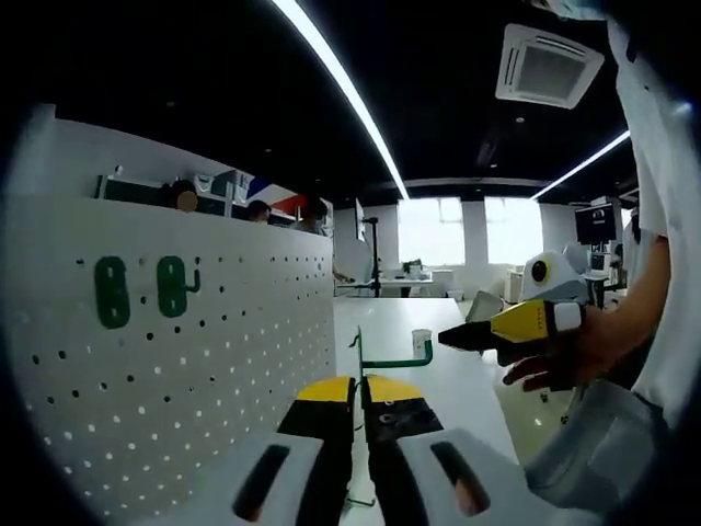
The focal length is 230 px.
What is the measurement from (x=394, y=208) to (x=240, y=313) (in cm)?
574.1

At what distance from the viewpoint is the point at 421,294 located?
146.31 inches

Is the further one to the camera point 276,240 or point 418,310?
point 418,310

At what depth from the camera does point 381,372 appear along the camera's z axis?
0.64m

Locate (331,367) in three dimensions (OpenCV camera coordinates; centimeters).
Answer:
(-4.2, 18.5, 40.1)

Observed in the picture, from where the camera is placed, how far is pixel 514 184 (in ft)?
13.75

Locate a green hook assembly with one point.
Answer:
[386,364]

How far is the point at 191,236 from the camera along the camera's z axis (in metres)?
0.15

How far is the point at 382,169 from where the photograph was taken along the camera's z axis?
4254 millimetres

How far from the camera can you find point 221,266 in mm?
181

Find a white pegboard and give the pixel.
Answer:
[219,362]

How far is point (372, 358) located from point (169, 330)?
693mm

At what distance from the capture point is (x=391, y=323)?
1163 millimetres

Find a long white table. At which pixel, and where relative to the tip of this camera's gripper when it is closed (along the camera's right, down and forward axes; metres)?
(449, 373), offset (0.281, 0.257, 0.463)

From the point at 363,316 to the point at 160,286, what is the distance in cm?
128.2

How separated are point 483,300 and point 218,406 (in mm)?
1119

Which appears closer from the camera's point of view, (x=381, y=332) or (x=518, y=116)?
(x=381, y=332)

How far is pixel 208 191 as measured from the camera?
83.88 inches

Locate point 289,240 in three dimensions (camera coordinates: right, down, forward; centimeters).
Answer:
(-8.2, -3.5, 28.5)
